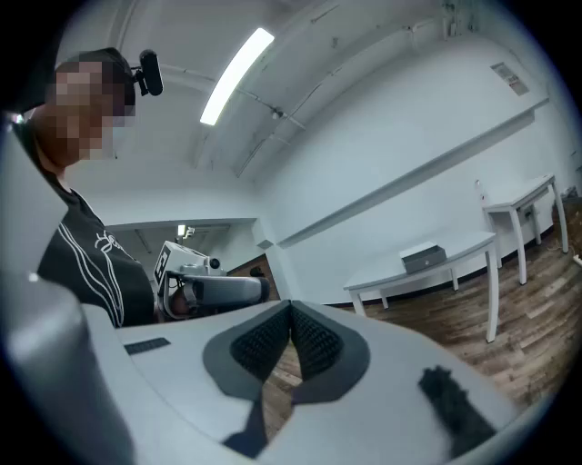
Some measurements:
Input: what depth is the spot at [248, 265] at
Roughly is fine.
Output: Roughly 355 cm from the viewpoint.
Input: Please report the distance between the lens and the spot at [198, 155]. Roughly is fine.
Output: I'd say 187 cm.
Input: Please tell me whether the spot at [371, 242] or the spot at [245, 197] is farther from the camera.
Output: The spot at [245, 197], it's more distant.
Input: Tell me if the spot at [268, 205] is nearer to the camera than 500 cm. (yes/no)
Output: Yes
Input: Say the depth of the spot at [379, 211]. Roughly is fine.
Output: About 154 cm.
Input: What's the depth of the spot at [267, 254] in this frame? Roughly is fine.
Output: Its depth is about 277 cm.
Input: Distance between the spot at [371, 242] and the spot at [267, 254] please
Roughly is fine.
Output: Looks like 193 cm.
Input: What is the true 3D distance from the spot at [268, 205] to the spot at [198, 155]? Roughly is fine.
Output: approx 155 cm
